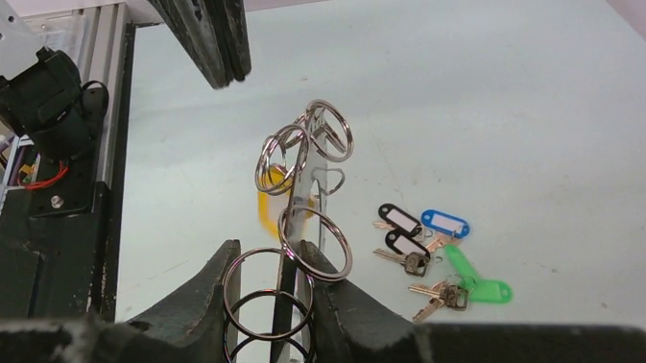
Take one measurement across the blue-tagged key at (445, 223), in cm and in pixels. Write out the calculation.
Real size ≈ 4.9 cm
Edge pixels: (421, 215), (468, 231)
Apparent size = √((468 − 421)² + (231 − 215)²) = 50 px
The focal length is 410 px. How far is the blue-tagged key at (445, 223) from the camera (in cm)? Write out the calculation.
Distance from the camera = focal length × real size ÷ apparent size = 410 × 4.9 ÷ 50 = 40.2 cm
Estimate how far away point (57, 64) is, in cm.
40.8
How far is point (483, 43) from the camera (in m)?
0.574
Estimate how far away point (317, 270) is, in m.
0.109
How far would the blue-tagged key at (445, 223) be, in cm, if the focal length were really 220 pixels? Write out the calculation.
Distance from the camera = focal length × real size ÷ apparent size = 220 × 4.9 ÷ 50 = 21.6 cm
